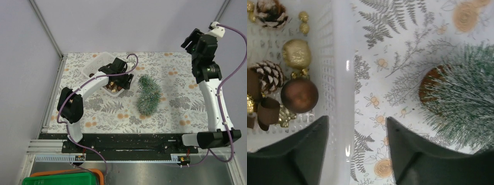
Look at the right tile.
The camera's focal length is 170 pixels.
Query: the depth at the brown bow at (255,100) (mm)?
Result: 197
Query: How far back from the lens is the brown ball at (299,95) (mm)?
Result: 207
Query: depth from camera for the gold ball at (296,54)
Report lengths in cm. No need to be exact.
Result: 20
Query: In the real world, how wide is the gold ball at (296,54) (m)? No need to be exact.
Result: 0.03
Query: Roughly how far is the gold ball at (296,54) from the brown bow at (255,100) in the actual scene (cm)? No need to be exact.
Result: 7
